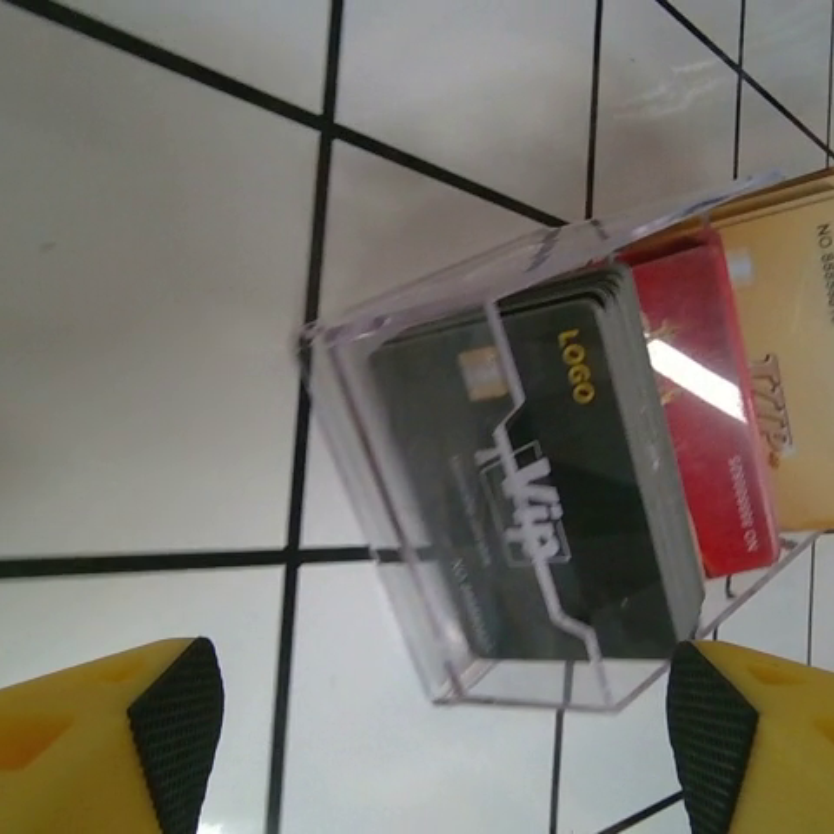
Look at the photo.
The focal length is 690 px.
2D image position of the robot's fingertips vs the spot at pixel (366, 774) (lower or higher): higher
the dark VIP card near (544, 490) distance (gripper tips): 63 mm
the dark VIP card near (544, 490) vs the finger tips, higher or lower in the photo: higher
